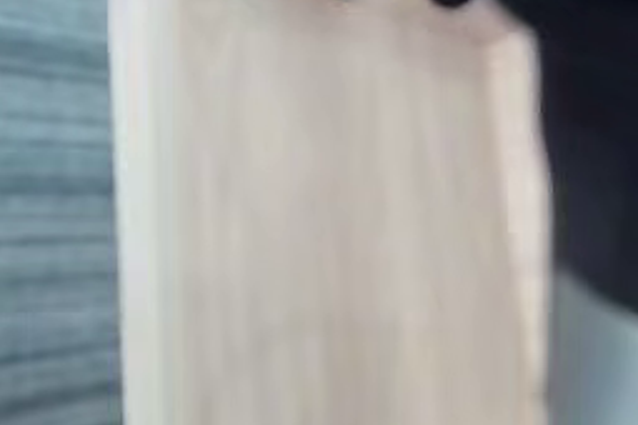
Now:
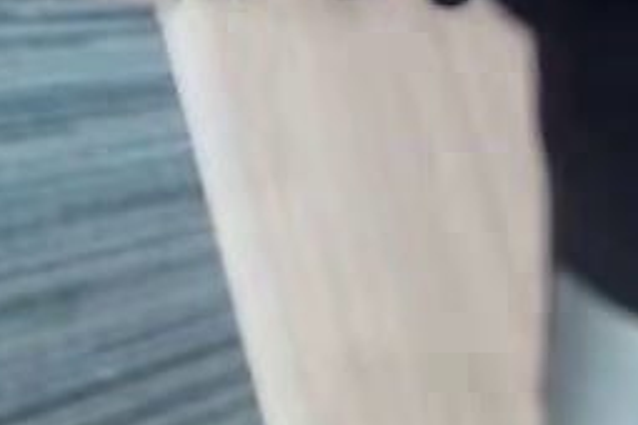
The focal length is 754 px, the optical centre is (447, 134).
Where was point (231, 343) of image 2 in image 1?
[108, 390]
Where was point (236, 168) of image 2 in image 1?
[174, 171]
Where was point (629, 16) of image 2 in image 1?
on the gripper
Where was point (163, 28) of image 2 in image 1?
out of view
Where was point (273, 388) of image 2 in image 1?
out of view
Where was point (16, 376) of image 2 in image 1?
out of view
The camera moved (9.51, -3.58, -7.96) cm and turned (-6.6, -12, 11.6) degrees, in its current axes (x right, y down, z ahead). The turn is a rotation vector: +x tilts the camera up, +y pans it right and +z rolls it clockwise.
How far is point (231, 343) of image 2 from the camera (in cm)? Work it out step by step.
Match in image 1: (108, 390)
Lens distortion: small
With the camera's turn undone = (108, 390) rotated by (6.6, 12, -11.6) degrees = (334, 326)
Shift in x = 334 − 231 = 103 px
Pixels from centre = 334 − 447 = -113 px
Depth = (focal length × move right − pixels from centre × move ahead) / shift = (754 × 9.51 − (-113) × (-7.96)) / 103 = (7170.54 − 899.48) / 103 = 6271.06 / 103 = 60.9 cm
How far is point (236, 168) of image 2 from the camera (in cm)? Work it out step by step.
Match in image 1: (174, 171)
Lens distortion: small
With the camera's turn undone = (174, 171) rotated by (6.6, 12, -11.6) degrees = (346, 121)
Shift in x = 346 − 236 = 110 px
Pixels from centre = 346 − 447 = -101 px
Depth = (focal length × move right − pixels from centre × move ahead) / shift = (754 × 9.51 − (-101) × (-7.96)) / 110 = (7170.54 − 803.96) / 110 = 6366.58 / 110 = 57.9 cm
